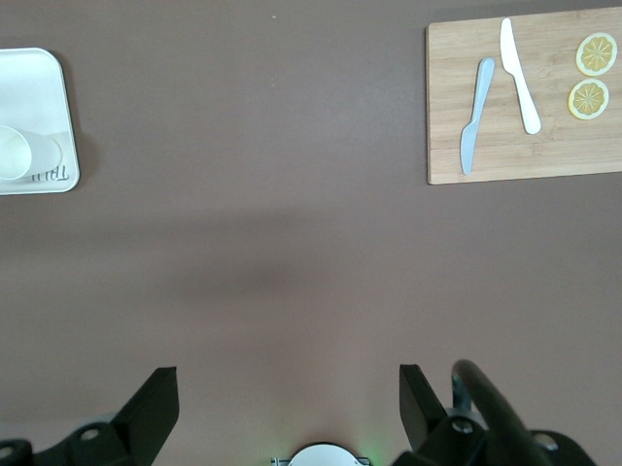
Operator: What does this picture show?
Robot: A wooden board with two knives and two citrus slices sits at the upper right, a white tray with a cup is at the left, and black gripper parts show along the bottom edge.
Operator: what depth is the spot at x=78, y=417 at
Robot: 70.9 centimeters
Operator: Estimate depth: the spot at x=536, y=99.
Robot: 57.3 centimeters
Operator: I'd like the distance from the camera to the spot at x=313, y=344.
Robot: 67.0 centimeters
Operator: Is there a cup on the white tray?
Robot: Yes, there is.
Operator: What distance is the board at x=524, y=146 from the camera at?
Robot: 58.7 centimeters
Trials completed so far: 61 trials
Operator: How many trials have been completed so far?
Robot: 61 trials
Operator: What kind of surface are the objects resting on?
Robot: A plain greyish-brown surface
